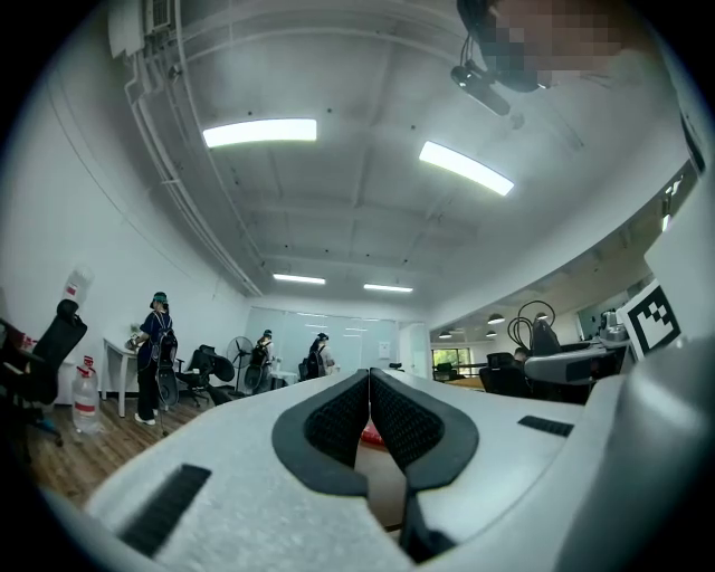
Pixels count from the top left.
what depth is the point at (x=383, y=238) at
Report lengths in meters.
3.739
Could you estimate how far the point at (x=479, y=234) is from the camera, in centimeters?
323.6
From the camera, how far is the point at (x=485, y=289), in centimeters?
308.2
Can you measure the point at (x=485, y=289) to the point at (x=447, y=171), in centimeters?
241.1
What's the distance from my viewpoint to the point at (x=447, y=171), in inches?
86.6
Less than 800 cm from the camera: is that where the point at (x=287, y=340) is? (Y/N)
Y
